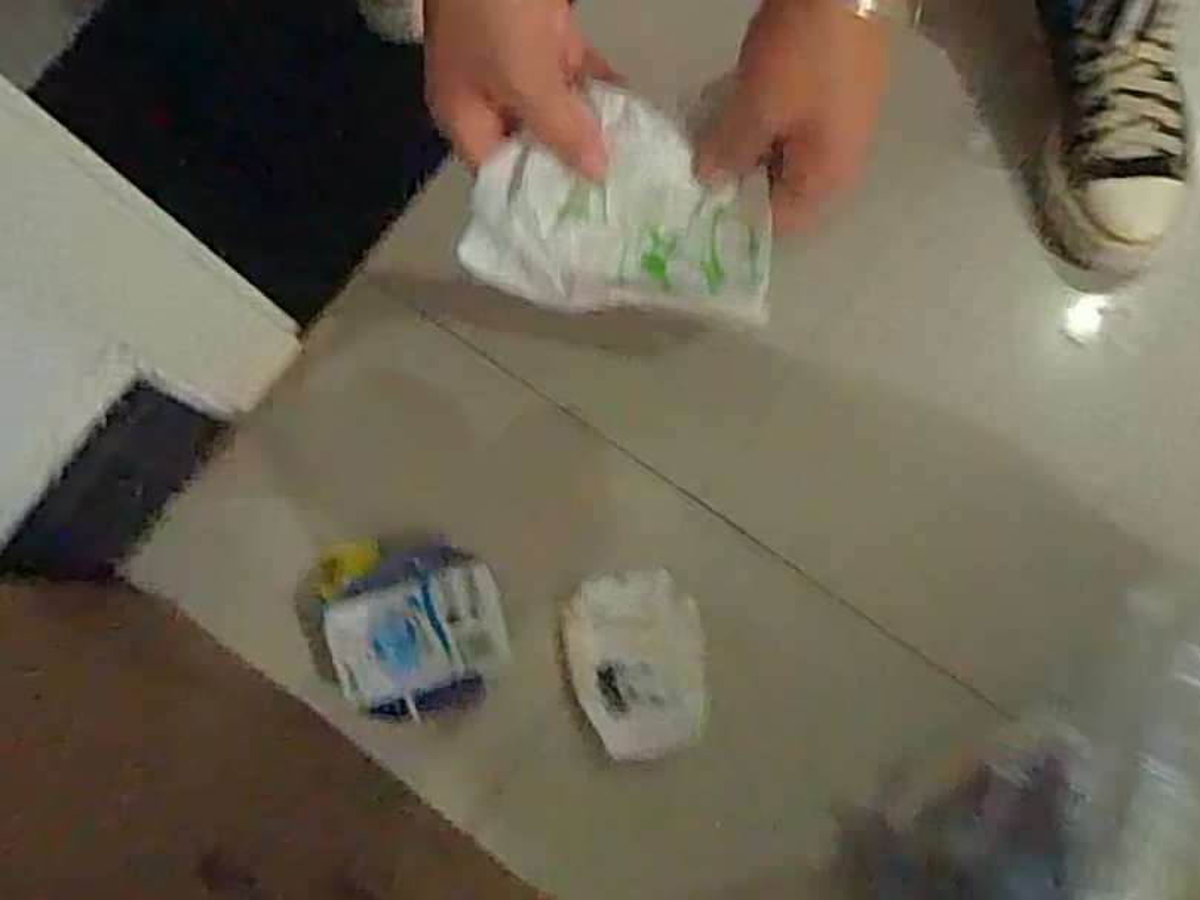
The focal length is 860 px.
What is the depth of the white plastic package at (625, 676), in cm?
55.0
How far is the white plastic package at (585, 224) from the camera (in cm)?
37.8
